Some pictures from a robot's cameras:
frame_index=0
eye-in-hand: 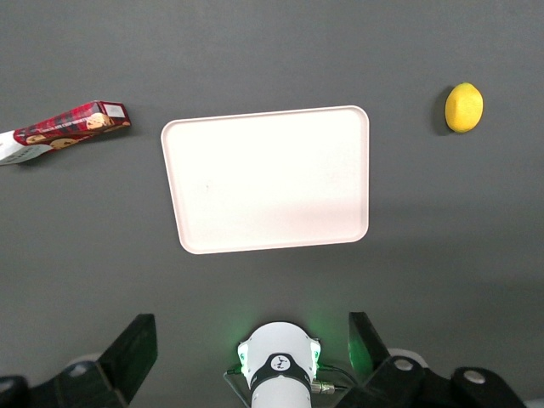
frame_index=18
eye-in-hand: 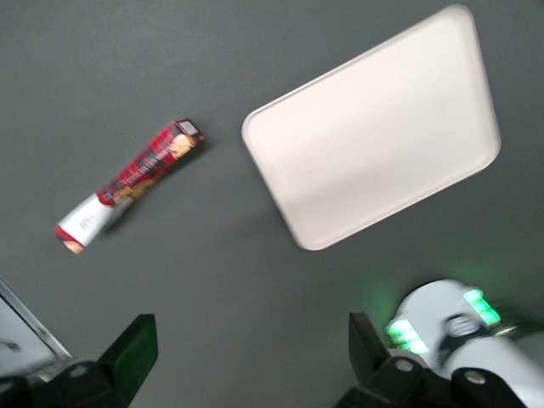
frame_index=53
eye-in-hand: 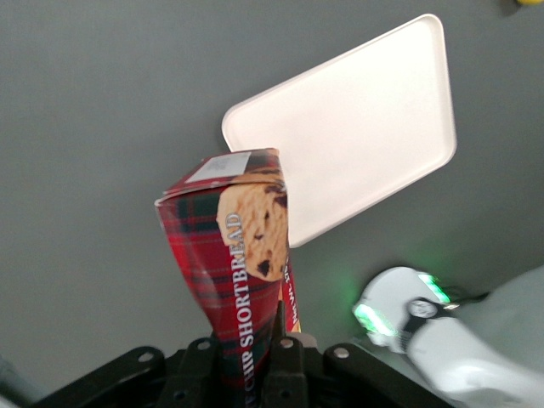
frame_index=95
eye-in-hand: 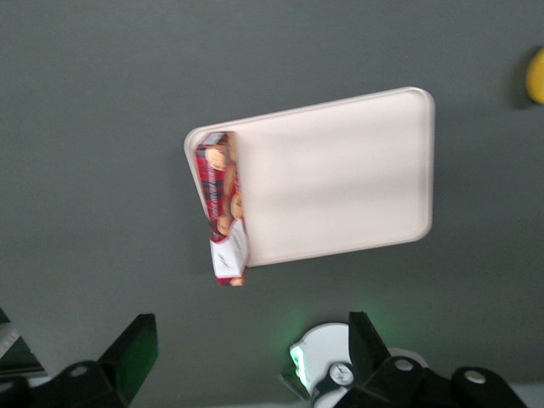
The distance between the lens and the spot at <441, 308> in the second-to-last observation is 611 mm.
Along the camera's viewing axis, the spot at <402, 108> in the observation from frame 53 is 534 mm out.
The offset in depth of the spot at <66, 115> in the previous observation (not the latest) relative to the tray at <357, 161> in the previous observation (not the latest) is -142 mm.
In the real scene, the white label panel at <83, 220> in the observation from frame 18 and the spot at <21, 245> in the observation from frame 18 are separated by 146 mm, point to point.
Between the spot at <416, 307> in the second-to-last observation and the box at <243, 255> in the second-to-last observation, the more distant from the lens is the spot at <416, 307> in the second-to-last observation.
